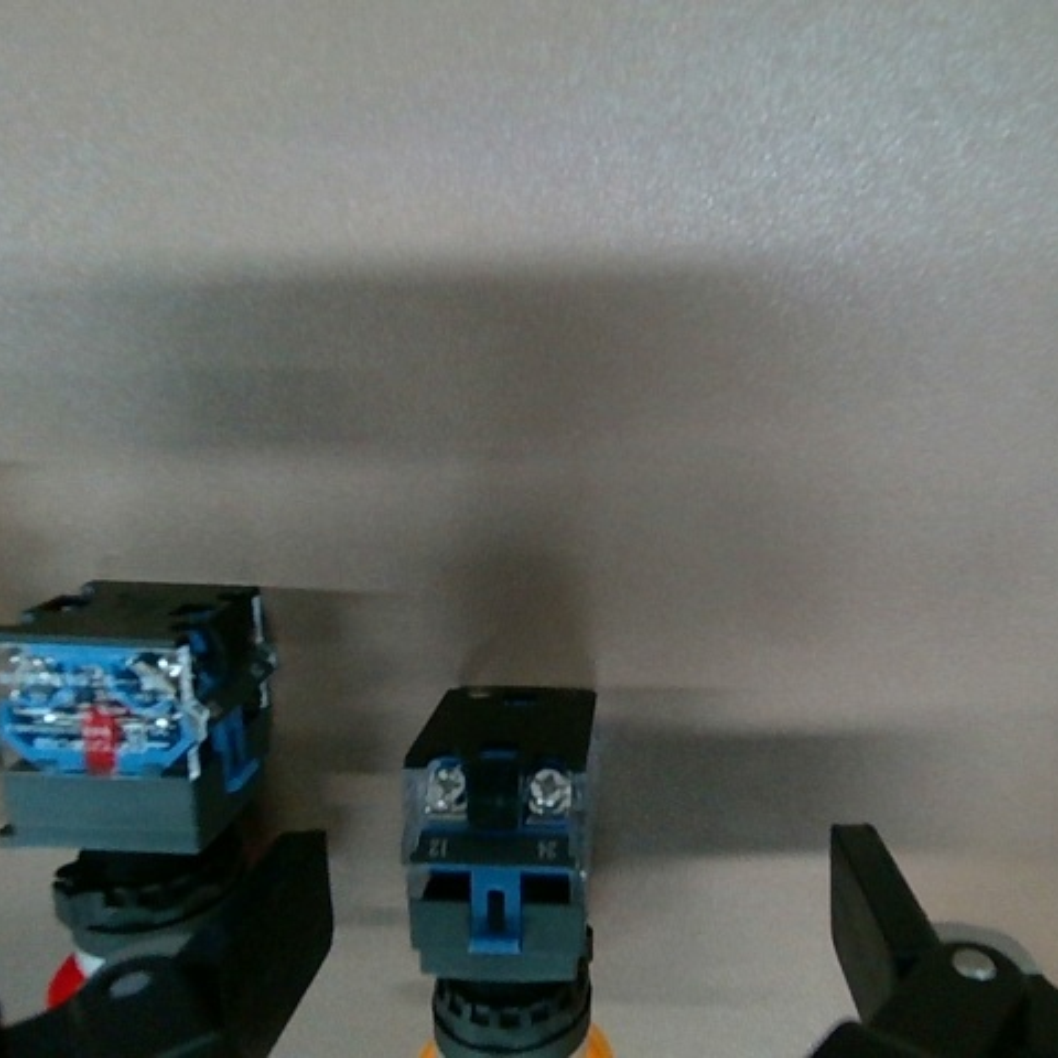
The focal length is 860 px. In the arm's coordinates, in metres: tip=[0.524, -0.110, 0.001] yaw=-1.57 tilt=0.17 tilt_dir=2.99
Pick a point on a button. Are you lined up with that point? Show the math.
Button: pixel (499, 851)
Where the gripper would land: (579, 842)
Error right in the picture ≈ -0.011 m
Error up in the picture ≈ 0.015 m
Picture right, in the arm's axes = (cos(yaw), sin(yaw)) = (cos(-1.57), sin(-1.57)) = (0.001, -1.000)
Picture up, in the arm's axes = (-sin(yaw), cos(yaw)) = (1.000, 0.001)
Move = error right * picture right + error up * picture up = -0.011 * (0.001, -1.000) + 0.015 * (1.000, 0.001) = (0.015, 0.011) m
New position = tip + move = (0.524, -0.110) + (0.015, 0.011) = (0.539, -0.099) m
Distance to move = sqrt(0.015^2 + 0.011^2) = 0.019 m
Lined up (within 0.02 m)? 0.019 < 0.02, so yes
